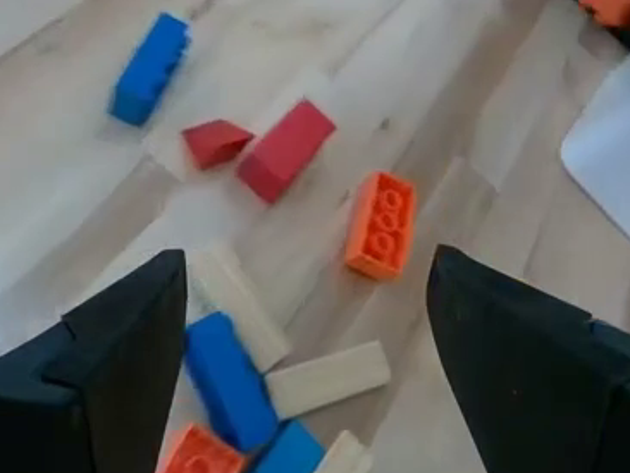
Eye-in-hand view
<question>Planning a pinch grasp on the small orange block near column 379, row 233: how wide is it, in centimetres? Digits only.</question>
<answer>4.1</answer>
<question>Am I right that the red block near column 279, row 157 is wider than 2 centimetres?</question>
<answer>Yep.</answer>
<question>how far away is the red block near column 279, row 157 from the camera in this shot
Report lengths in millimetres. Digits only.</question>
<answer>335</answer>
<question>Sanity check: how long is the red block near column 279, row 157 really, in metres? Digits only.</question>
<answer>0.066</answer>
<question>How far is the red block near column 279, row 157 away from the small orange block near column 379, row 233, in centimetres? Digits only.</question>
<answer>8.2</answer>
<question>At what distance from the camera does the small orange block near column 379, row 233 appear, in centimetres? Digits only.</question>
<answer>35.3</answer>
